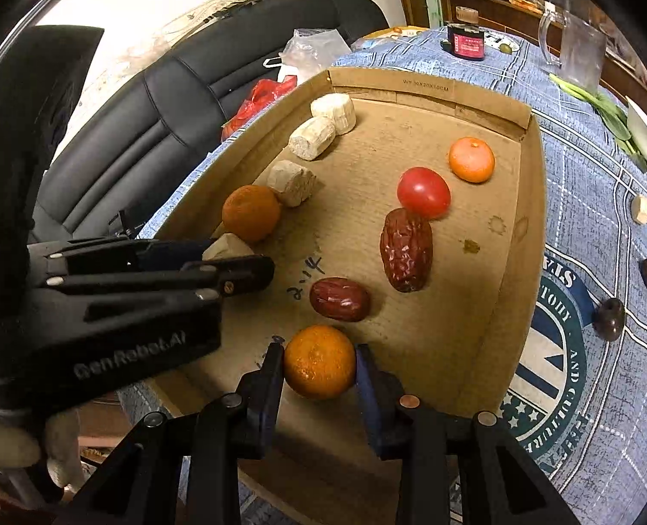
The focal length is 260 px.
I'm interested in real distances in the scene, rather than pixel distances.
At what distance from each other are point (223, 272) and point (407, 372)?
0.099m

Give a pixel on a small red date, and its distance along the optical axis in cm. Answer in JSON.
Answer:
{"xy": [339, 298], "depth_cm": 12.1}

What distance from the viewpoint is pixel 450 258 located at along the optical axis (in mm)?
138

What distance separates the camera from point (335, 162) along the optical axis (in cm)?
19.0

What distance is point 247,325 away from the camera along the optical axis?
0.145m

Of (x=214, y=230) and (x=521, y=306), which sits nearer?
(x=521, y=306)

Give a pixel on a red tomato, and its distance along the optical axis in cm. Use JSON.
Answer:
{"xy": [424, 192], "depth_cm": 13.4}

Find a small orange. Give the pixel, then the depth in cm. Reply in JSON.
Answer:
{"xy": [320, 362], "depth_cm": 10.3}

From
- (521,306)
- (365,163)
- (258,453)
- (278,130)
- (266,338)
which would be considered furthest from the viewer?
(278,130)

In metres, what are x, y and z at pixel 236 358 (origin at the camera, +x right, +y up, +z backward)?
(-0.050, -0.054, -0.137)

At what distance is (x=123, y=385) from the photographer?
0.045 meters

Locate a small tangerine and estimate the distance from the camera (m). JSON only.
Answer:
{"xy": [471, 159], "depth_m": 0.143}

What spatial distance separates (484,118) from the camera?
17.5cm

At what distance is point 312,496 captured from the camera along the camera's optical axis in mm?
81

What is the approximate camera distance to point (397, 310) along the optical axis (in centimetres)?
13.2

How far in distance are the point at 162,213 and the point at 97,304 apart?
202 mm

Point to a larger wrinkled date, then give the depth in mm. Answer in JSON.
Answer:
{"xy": [406, 255], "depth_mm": 121}

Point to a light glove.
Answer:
[7, 437]

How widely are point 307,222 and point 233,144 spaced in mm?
88

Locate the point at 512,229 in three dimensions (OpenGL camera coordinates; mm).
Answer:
(122, 24, -138)

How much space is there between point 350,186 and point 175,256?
0.120m

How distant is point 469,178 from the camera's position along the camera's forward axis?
150 mm

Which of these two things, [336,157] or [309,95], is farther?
[309,95]
